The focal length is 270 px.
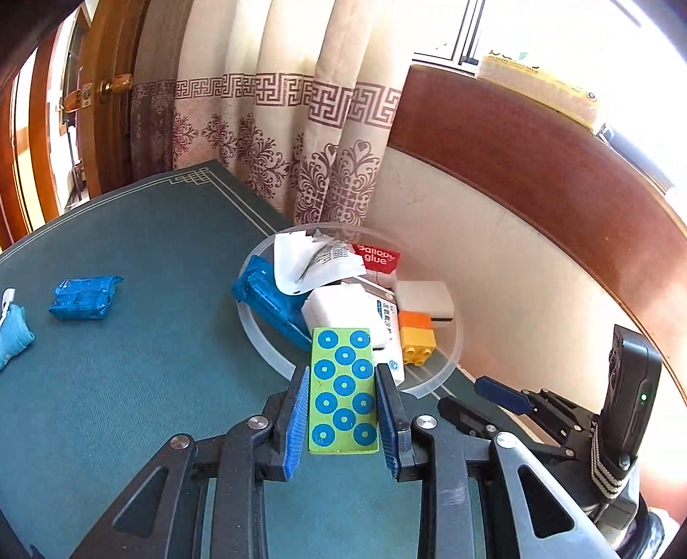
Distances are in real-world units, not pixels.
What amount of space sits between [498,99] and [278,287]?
273 millimetres

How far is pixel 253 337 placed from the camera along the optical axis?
190 mm

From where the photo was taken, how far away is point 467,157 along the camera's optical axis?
0.760 ft

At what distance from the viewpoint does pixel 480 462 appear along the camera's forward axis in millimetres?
57

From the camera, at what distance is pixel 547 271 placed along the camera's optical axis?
8.42 inches

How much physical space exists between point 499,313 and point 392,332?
14.2 cm

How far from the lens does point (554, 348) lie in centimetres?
22.3

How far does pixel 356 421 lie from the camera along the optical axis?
0.317 ft

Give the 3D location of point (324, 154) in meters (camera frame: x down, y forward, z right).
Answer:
(-0.147, 0.288, -0.022)

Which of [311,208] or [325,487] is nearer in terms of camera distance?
[325,487]

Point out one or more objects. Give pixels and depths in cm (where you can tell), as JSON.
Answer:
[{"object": "rolled blue cloth", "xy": [11, 331]}, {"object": "blue packet", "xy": [269, 300], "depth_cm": 19.8}, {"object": "clear round tray", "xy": [256, 340]}]

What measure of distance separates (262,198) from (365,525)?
0.44 m

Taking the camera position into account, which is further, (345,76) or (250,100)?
(250,100)

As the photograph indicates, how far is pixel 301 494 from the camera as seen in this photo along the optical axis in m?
0.14

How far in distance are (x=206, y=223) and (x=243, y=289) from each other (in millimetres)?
198

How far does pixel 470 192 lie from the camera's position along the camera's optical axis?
252 millimetres

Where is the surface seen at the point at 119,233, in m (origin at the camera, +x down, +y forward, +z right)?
(-0.074, 0.274, -0.314)

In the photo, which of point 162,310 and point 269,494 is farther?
point 162,310
